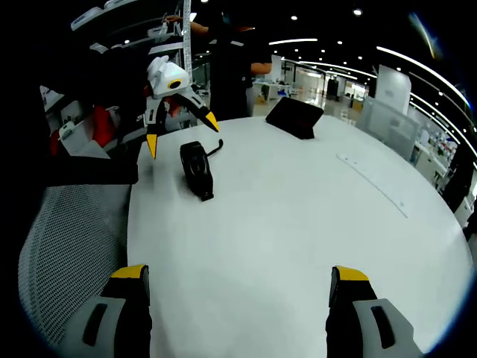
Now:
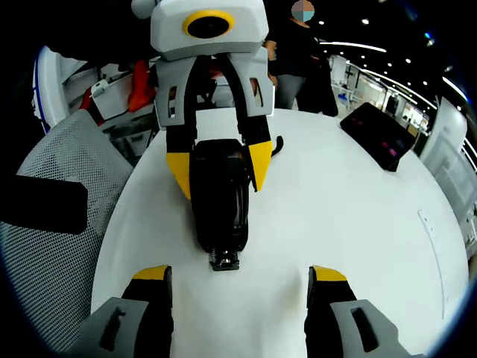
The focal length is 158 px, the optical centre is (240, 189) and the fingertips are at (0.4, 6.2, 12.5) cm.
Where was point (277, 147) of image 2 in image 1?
[219, 146]
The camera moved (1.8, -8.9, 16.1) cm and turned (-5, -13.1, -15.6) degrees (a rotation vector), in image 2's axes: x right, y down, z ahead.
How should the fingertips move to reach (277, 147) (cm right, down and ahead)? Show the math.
In image 1: (219, 146)
Lens distortion: too large to triangulate
Estimated depth ≈ 27.0 cm
Right of the camera ≈ 6.6 cm
Down from the camera ≈ -7.6 cm
Offset = (right, down, depth) - fingertips = (6.6, -7.6, 27.0) - (0.4, 6.2, 12.5) = (6.2, -13.8, 14.5) cm
Would the fingertips close on that exact spot? no
